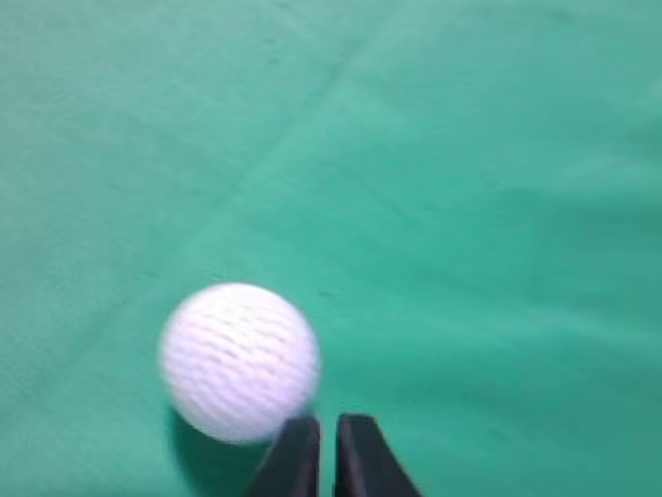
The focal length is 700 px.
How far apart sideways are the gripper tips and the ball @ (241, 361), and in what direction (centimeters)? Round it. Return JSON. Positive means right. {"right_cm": -2}
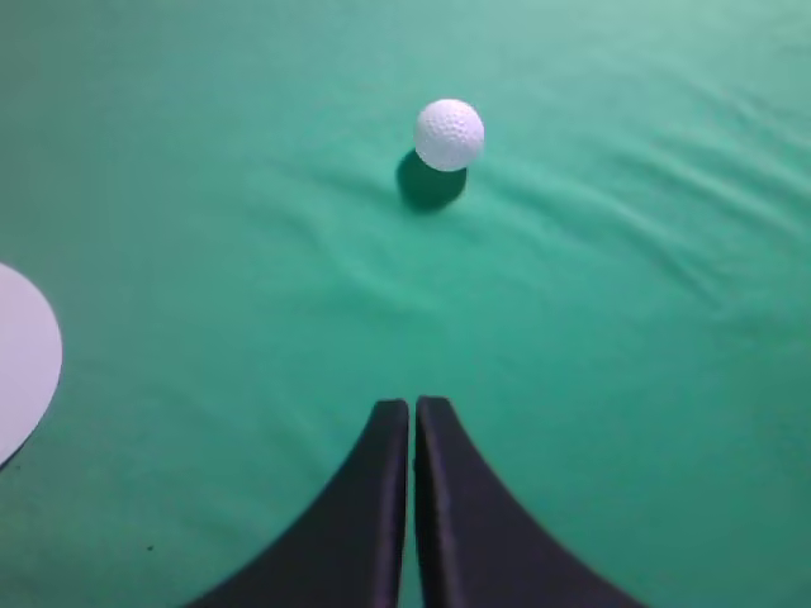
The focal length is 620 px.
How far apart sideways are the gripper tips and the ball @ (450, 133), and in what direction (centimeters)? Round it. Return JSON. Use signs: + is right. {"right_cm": 2}
